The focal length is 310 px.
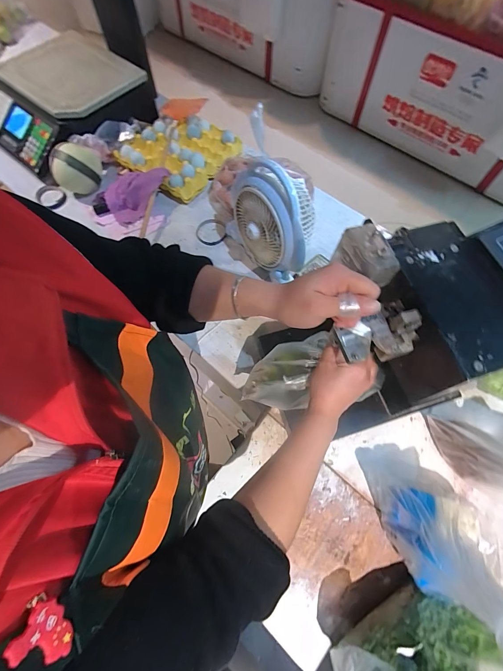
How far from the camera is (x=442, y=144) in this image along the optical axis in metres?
1.830

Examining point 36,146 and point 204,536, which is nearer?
point 204,536

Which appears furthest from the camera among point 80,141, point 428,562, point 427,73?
point 427,73

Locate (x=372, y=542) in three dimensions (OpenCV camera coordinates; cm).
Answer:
(22.2, 37.9, 56.0)

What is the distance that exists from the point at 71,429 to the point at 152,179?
2.671ft

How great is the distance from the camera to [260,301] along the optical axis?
33.9cm

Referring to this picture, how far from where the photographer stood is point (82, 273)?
0.834ft

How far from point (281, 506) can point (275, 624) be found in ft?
1.157

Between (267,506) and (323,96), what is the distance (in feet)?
8.550

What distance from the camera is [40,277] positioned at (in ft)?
0.720

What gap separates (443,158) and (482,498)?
2035mm

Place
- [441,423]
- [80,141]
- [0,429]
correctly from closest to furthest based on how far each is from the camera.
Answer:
[0,429] → [441,423] → [80,141]

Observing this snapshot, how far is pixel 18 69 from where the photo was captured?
830mm

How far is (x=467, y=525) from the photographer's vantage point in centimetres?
50.3

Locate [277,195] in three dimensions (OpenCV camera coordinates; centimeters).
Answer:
(5.3, -28.8, 63.3)

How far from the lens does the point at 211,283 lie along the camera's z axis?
0.385 meters

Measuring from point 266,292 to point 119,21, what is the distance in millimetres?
1082

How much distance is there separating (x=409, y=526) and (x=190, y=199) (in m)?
0.903

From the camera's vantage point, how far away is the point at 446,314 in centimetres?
33.0

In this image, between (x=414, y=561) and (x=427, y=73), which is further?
(x=427, y=73)

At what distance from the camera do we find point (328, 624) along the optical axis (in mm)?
511

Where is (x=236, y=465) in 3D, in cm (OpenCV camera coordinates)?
(-2.9, 26.2, 61.5)

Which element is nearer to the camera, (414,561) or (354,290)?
(354,290)
